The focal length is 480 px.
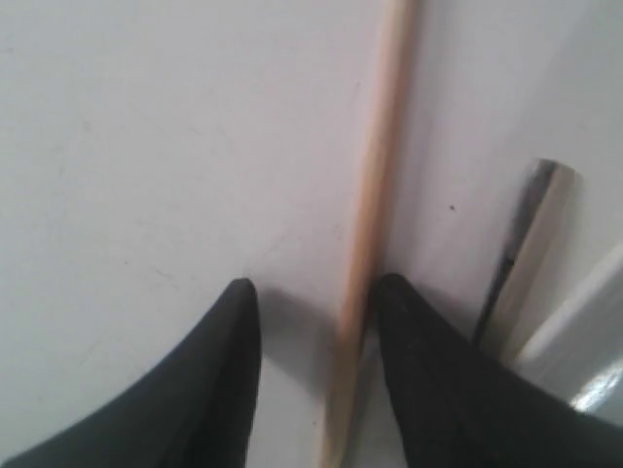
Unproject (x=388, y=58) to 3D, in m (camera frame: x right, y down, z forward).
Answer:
(0.020, -0.039, 0.121)

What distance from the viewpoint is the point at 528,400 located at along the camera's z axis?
0.071 metres

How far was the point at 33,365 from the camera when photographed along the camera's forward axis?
0.467 feet

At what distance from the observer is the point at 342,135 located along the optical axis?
0.126m

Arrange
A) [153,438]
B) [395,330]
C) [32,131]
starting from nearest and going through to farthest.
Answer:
1. [153,438]
2. [395,330]
3. [32,131]

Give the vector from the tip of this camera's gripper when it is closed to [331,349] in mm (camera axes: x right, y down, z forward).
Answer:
(6, 7, 15)

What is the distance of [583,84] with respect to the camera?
0.403 ft

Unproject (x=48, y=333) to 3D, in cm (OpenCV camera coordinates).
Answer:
(-7.6, 3.5, 14.0)

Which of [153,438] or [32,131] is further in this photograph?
[32,131]

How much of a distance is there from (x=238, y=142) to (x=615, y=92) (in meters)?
0.097

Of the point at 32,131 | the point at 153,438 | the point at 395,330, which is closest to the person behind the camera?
the point at 153,438

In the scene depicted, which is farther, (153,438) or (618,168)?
(618,168)

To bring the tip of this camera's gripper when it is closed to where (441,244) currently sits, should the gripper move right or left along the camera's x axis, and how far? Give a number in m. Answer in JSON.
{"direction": "right", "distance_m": 0.036}

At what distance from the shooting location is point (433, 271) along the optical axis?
13.0cm

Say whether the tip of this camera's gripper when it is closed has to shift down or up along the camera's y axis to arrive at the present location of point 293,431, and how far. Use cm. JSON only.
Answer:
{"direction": "down", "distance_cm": 3.2}

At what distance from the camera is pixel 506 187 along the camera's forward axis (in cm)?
12.5

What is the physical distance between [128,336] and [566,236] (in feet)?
0.406

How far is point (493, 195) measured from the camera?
12.6cm

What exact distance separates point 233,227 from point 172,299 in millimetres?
28

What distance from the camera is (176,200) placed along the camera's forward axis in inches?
5.19

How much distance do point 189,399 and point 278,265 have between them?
0.059 m

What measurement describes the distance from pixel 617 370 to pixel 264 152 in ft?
0.373

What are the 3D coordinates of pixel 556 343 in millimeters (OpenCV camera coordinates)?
(68, 36, 134)

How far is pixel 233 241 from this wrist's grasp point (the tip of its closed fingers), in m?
0.035

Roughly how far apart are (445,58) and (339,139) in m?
0.033

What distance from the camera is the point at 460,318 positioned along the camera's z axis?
132 millimetres

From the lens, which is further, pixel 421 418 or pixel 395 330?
pixel 395 330
